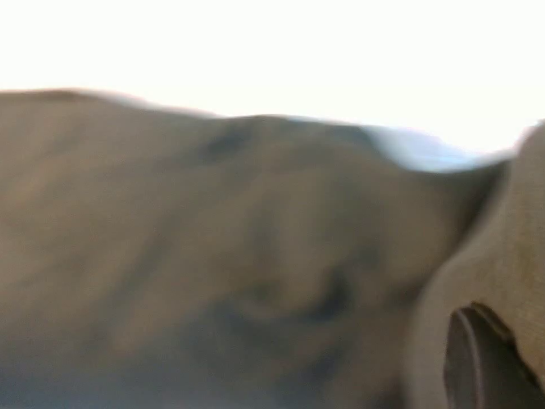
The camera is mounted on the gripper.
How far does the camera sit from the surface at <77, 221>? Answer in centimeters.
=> Its depth is about 34.7 centimetres.
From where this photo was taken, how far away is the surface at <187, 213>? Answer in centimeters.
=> About 33.4 centimetres.
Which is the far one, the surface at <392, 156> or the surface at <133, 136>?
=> The surface at <133, 136> is deeper.
